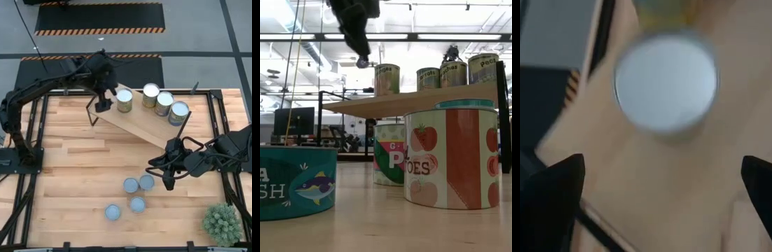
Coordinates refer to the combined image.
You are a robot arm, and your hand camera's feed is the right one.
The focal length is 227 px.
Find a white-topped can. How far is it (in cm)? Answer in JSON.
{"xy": [666, 82], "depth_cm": 14.0}
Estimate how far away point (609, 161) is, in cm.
23.7
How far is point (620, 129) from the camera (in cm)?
24.0
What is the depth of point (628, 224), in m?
0.224
